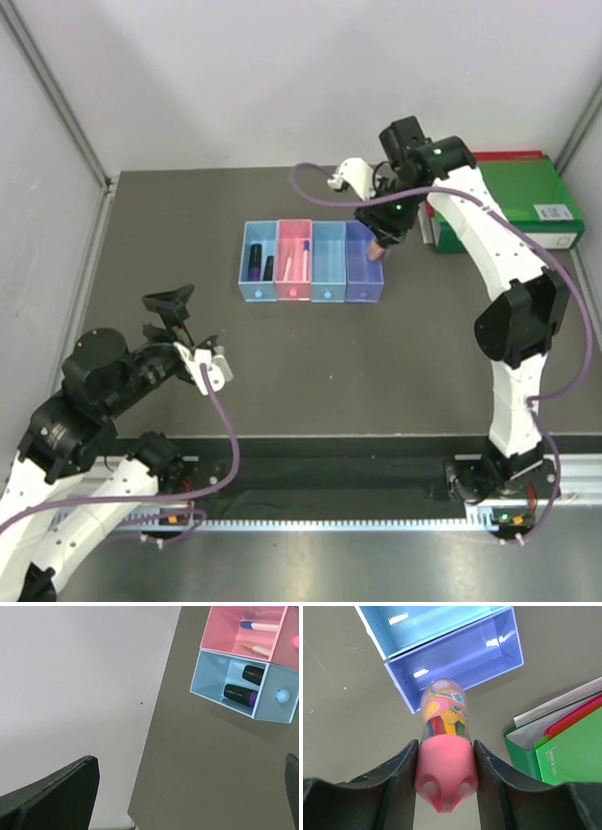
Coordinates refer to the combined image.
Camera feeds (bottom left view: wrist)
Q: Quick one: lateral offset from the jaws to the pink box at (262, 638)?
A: 116 mm to the right
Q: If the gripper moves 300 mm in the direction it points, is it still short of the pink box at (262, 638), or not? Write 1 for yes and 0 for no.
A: 1
